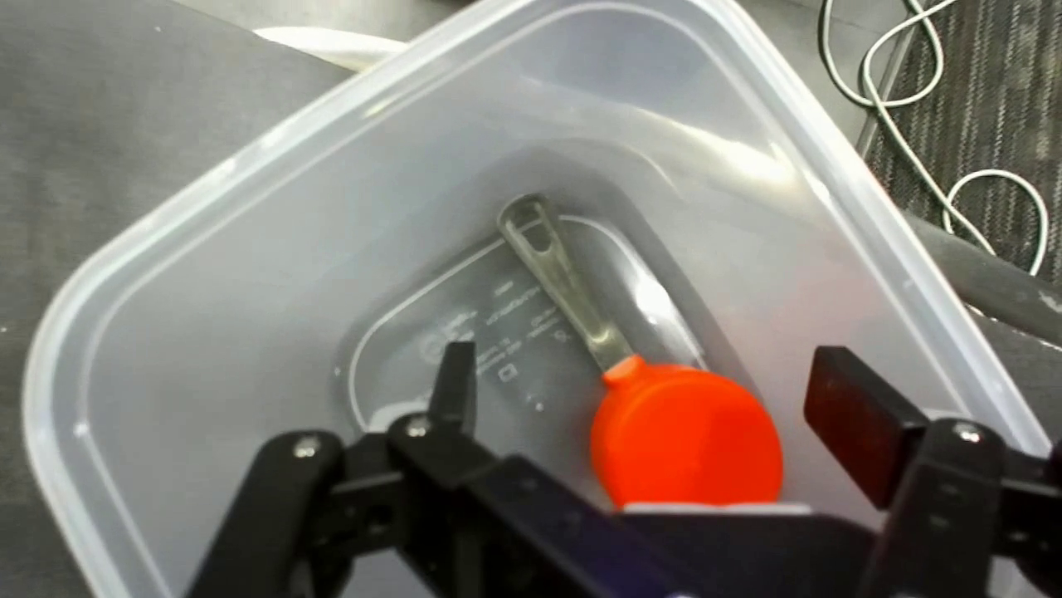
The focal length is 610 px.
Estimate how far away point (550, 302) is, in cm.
21.3
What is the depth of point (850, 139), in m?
1.074
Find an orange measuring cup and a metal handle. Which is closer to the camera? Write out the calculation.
Orange measuring cup: pixel (684, 437), depth ≈ 18.2 cm
Metal handle: pixel (551, 264), depth ≈ 20.8 cm
Compare the depths: 18.2 < 20.8
Closer: orange measuring cup
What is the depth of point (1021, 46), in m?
1.080
